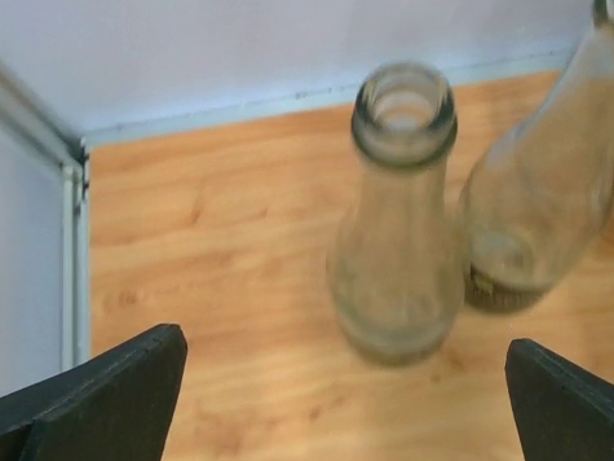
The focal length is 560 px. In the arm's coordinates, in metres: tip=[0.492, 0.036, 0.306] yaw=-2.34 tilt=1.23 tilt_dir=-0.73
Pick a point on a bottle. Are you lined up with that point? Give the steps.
Bottle: pixel (535, 201)
Spot straight below the gripper: (384, 432)
Error right in the image ~ 0.081 m
Error up in the image ~ 0.094 m
Image right, in the arm's axes = (cos(yaw), sin(yaw)) = (cos(-2.34), sin(-2.34)) = (-0.696, -0.718)
Image up, in the arm's axes = (-sin(yaw), cos(yaw)) = (0.718, -0.696)
Move = error right * image right + error up * image up = 0.081 * (-0.696, -0.718) + 0.094 * (0.718, -0.696) = (0.011, -0.124) m
Goal = tip + move = (0.492, 0.036) + (0.011, -0.124) = (0.503, -0.088) m
Distance to move = sqrt(0.011**2 + (-0.124)**2) = 0.124 m
Lined up (within 0.02 m)? 0.124 >= 0.02, so no
